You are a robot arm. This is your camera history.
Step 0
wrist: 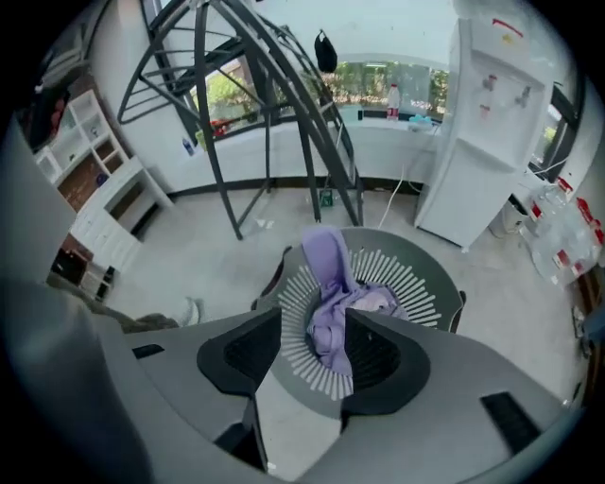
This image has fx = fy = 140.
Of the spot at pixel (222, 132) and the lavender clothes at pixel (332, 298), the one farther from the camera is the spot at pixel (222, 132).
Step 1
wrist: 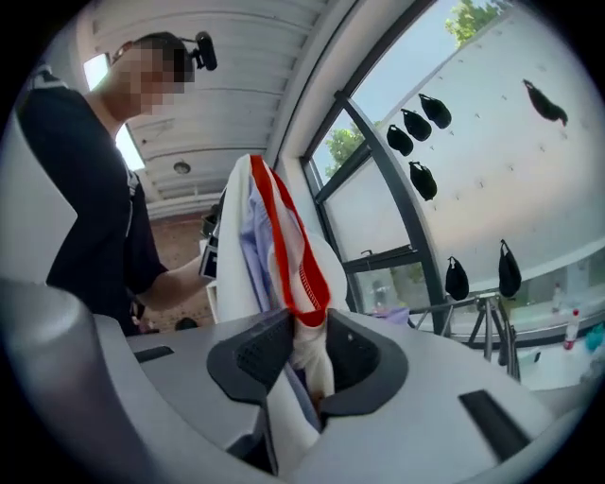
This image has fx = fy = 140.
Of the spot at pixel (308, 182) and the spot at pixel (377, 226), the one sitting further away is the spot at pixel (308, 182).
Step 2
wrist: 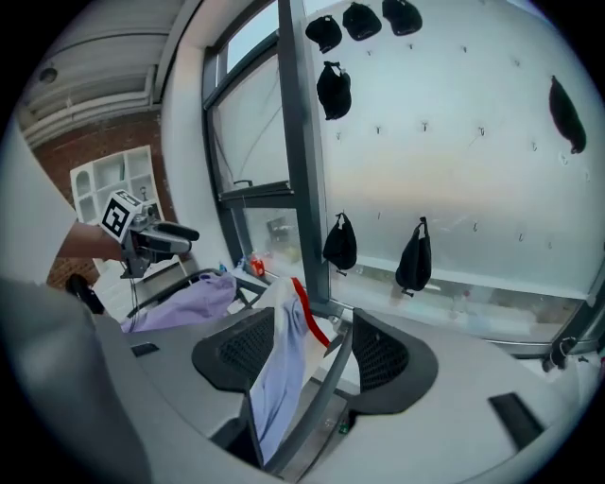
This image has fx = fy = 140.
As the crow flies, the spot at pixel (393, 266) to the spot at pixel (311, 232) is 37.4 cm.
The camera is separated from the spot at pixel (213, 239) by 112.5 cm.
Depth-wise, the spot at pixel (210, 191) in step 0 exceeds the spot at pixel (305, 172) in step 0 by 37.0 cm.
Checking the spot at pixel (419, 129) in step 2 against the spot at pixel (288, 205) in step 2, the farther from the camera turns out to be the spot at pixel (288, 205) in step 2.
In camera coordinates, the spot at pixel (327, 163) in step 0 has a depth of 33.5 cm.
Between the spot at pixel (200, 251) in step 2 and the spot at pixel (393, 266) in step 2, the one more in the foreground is the spot at pixel (393, 266) in step 2.
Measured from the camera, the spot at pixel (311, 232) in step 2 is 59.7 cm away.
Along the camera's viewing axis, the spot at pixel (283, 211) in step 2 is 77.5 cm out.
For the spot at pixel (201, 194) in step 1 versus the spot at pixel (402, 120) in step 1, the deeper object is the spot at pixel (201, 194) in step 1.
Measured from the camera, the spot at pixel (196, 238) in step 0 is 83.3 cm away.
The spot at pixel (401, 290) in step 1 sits 95.7 cm from the camera.
